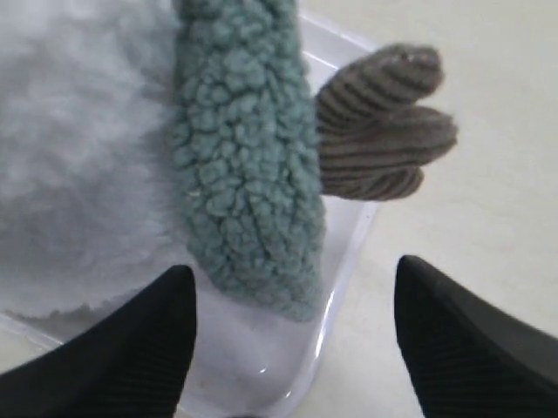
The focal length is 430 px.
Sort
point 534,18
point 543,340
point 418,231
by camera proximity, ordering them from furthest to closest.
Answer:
1. point 534,18
2. point 418,231
3. point 543,340

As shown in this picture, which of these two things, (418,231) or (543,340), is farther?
(418,231)

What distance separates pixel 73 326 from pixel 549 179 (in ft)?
0.836

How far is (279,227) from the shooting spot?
0.314 feet

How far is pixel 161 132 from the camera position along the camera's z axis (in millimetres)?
94

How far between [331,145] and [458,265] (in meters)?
0.160

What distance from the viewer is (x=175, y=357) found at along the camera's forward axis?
101mm

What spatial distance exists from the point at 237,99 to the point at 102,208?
0.045m

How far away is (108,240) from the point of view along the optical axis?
0.112 m

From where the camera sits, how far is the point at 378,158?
0.096m

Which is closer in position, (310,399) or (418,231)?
(310,399)

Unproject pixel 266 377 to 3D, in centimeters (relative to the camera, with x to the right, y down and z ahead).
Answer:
(-0.5, 8.4, 19.4)

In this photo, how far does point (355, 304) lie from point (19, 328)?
15.1 cm

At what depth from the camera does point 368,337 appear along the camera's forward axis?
0.207 metres

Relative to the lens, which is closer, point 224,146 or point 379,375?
point 224,146

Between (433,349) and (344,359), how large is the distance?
117 millimetres

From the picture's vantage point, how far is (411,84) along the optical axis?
7.8 centimetres

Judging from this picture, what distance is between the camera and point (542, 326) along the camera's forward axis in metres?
0.220

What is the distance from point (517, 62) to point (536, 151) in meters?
0.056

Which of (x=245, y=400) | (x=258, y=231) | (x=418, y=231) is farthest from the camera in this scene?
(x=418, y=231)

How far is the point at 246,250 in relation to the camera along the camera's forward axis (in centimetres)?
10.2

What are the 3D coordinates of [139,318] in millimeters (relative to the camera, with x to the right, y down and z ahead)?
(-27, 25, 85)

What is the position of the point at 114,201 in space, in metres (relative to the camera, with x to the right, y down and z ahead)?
(-0.039, 0.002, 0.103)
